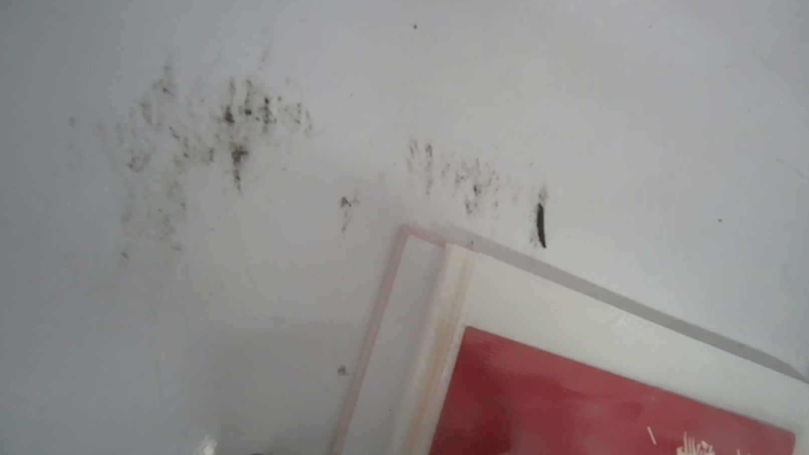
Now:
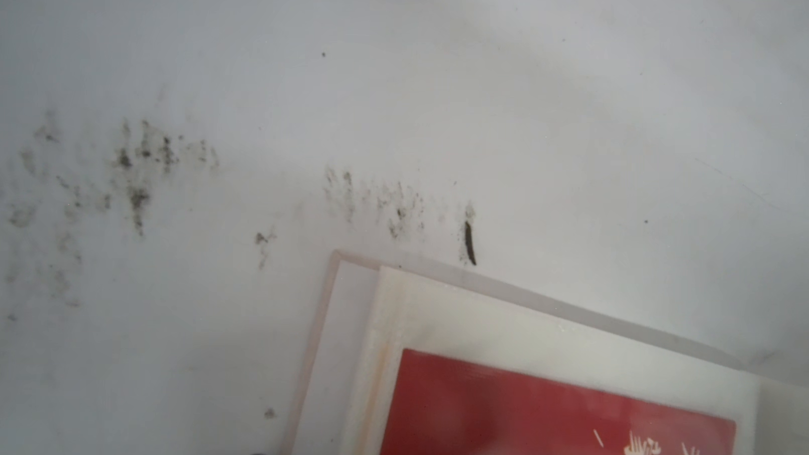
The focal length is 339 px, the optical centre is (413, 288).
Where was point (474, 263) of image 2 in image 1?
[544, 245]
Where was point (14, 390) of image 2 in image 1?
[122, 322]
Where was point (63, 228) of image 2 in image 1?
[171, 176]
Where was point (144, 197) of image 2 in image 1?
[243, 153]
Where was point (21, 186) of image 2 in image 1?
[138, 134]
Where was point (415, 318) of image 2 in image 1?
[482, 294]
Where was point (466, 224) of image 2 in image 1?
[539, 206]
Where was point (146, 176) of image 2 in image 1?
[247, 133]
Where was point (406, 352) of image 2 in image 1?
[468, 329]
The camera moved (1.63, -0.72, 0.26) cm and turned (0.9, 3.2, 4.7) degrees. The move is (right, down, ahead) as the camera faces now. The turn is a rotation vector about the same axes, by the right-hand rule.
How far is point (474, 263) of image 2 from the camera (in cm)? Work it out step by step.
Same point in image 1: (544, 245)
Lens distortion: small
Without the rotation = (544, 245) rotated by (-0.9, -3.2, -4.7) degrees = (519, 242)
Shift in x = 519 − 474 = 45 px
Pixels from centre = 519 − 413 = 106 px
Depth = (focal length × move right − pixels from centre × move ahead) ÷ shift = (339 × 1.63 − 106 × 0.26) ÷ 45 = (552.57 − 27.56) ÷ 45 = 525.01 ÷ 45 = 11.7 cm
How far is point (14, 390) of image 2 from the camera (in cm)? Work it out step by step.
Same point in image 1: (122, 322)
Lens distortion: small
Without the rotation = (122, 322) rotated by (-0.9, -3.2, -4.7) degrees = (91, 355)
Shift in x = 91 − 14 = 77 px
Pixels from centre = 91 − 413 = -322 px
Depth = (focal length × move right − pixels from centre × move ahead) ÷ shift = (339 × 1.63 − (-322) × 0.26) ÷ 77 = (552.57 − (-83.72)) ÷ 77 = 636.29 ÷ 77 = 8.3 cm
